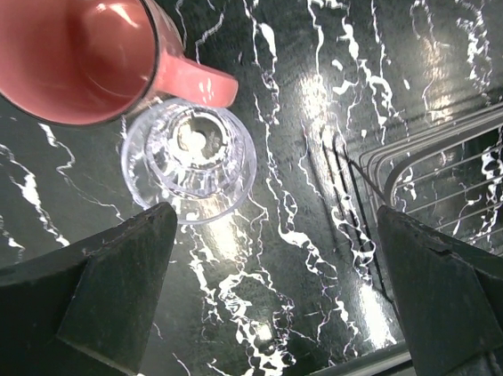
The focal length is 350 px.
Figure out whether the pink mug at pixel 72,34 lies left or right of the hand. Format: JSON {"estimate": "left"}
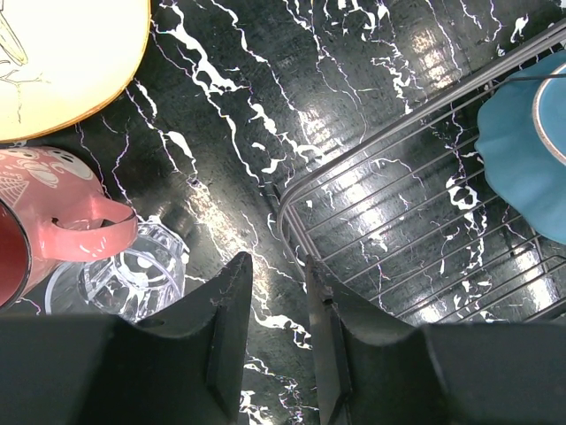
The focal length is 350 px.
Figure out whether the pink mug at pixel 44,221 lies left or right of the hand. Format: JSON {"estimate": "left"}
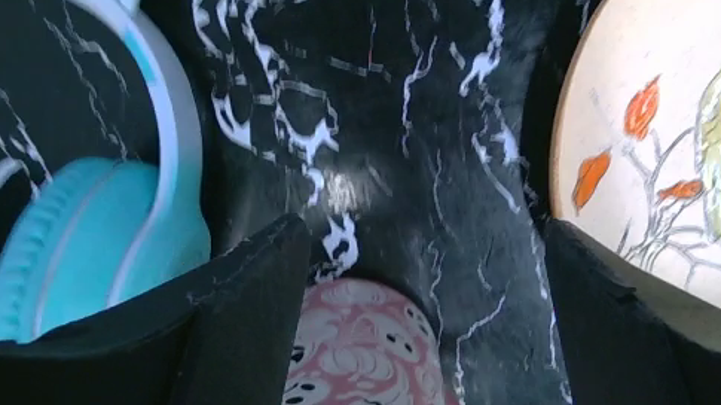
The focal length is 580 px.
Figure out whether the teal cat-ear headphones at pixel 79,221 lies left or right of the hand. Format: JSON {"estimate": "left"}
